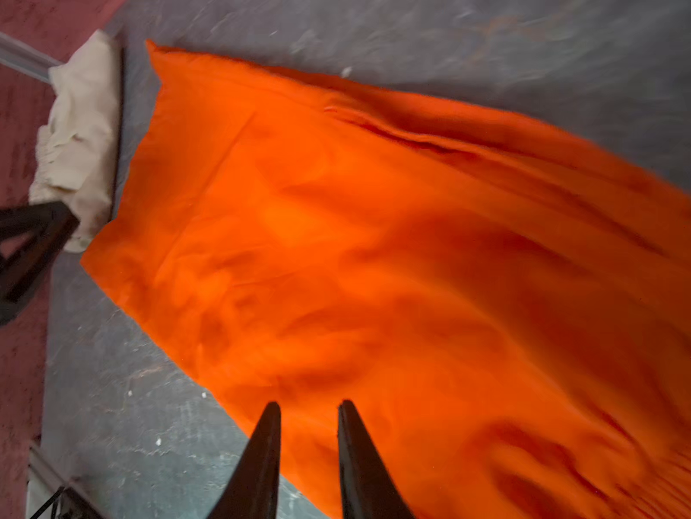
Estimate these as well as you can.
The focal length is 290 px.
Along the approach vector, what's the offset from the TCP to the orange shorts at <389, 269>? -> 8.7 cm
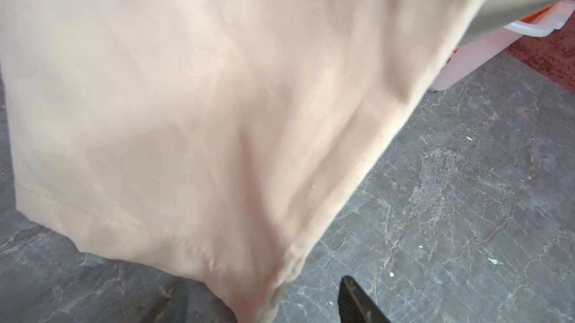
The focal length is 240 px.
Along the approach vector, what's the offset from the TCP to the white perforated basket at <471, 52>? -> 21.4 cm
